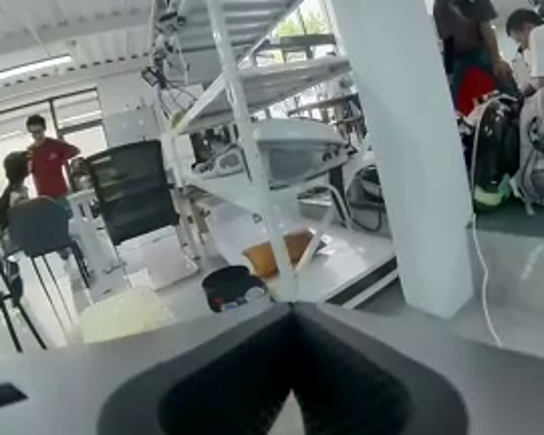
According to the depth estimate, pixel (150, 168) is 182 centimeters from the camera.
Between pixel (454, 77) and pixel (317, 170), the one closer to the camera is pixel (317, 170).
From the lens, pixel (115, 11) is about 288 centimeters away.
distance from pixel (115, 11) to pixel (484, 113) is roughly 391 centimeters
